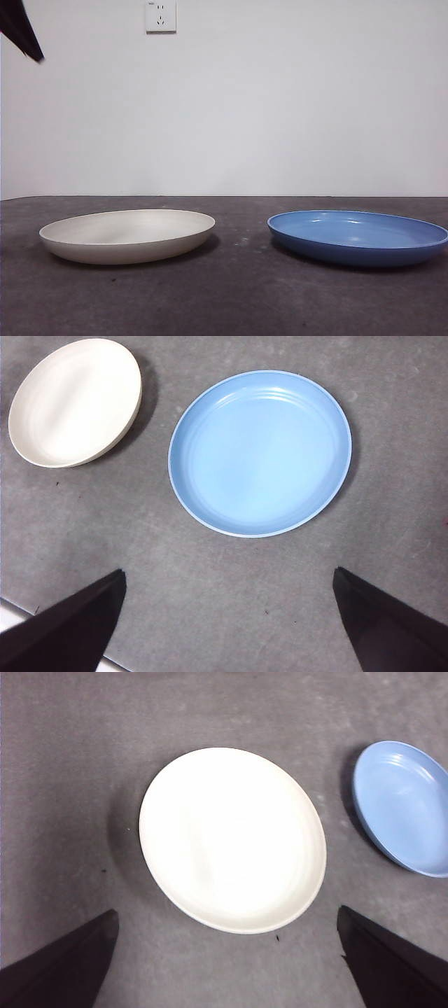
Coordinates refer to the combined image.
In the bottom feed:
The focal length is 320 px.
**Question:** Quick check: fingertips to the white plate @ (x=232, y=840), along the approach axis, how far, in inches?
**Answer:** 8.5

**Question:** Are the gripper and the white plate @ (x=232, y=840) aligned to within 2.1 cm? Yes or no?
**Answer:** no

